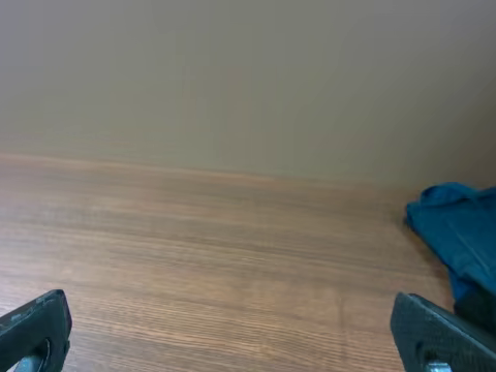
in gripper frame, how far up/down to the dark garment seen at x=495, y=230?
down: 15.0 cm

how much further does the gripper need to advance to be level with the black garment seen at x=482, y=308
17.0 cm

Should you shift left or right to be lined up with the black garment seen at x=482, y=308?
right

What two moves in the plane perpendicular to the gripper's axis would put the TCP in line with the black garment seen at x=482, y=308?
right: 23.2 cm / down: 16.8 cm

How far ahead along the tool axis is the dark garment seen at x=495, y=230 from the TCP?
27.8 cm

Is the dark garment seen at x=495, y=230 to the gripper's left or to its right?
right

